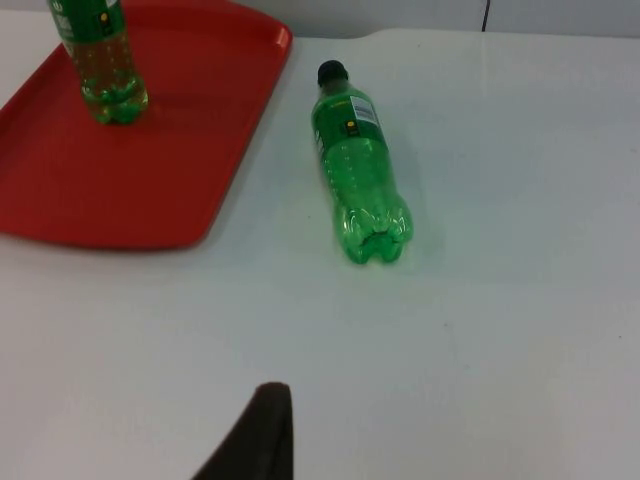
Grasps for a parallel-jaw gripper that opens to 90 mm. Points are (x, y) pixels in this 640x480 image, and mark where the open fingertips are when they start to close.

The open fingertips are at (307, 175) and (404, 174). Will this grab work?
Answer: Yes

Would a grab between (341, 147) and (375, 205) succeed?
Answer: No

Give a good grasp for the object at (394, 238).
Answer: [[305, 153], [390, 140]]

